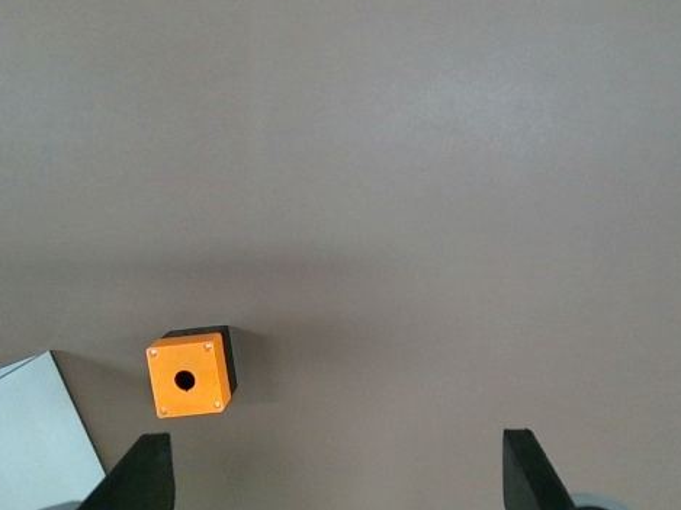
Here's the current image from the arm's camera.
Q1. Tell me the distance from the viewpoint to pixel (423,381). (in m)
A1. 0.651 meters

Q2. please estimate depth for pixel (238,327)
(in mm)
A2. 657 millimeters

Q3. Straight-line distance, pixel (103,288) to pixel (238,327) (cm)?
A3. 16.1 centimeters

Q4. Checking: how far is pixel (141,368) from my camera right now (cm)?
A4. 67.3 centimeters

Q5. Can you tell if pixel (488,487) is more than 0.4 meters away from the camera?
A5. Yep

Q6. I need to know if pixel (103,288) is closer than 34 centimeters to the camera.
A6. Nope

